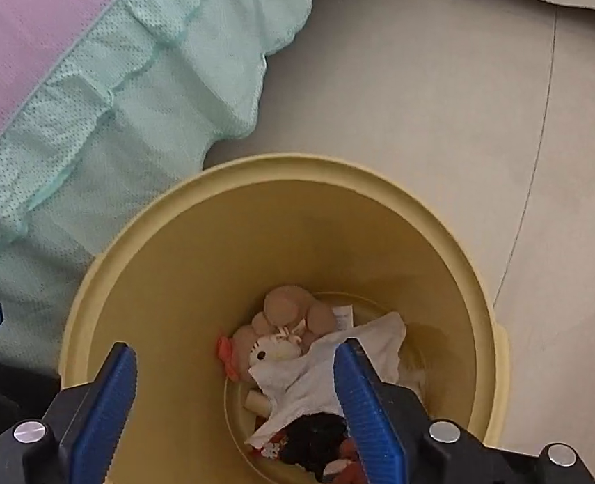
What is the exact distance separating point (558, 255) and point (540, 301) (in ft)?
0.221

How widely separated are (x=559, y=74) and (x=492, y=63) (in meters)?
0.121

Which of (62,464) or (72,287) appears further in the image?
(72,287)

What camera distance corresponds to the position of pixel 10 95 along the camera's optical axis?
10.52 inches

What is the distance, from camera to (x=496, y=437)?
195mm

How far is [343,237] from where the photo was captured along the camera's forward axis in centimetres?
35.6

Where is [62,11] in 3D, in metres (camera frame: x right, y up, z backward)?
(-0.184, 0.191, -0.273)

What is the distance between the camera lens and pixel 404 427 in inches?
3.26

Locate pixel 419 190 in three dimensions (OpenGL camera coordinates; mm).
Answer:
(165, 68, -559)

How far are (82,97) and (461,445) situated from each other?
0.375 meters

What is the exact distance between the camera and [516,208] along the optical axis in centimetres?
51.5

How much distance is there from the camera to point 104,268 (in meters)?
0.300

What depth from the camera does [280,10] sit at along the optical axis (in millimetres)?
503

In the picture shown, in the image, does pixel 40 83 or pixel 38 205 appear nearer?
pixel 40 83

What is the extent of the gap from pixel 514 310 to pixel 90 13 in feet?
1.792

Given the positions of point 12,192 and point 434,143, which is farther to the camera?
point 434,143

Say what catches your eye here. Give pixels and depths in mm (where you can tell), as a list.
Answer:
- beige stuffed toy [289,318]: 447 mm
- crumpled white cloth [323,366]
- pale tiled floor [547,165]: 523 mm
- mint ruffled bed skirt [122,67]: 352 mm

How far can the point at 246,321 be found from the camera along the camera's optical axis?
488 millimetres
